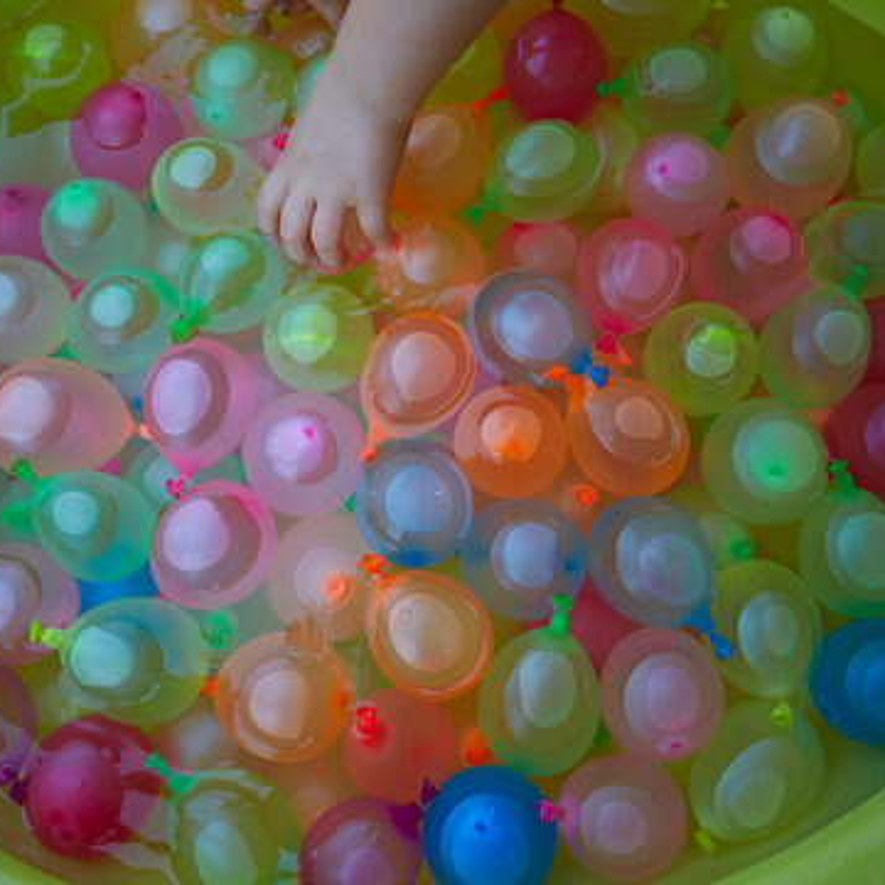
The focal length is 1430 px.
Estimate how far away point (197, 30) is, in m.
0.756
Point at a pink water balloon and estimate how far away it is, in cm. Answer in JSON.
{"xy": [52, 416], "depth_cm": 65.4}
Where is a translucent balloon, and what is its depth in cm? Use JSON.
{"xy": [131, 660], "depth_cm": 63.0}
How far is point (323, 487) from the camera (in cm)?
66.7
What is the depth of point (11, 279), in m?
0.675
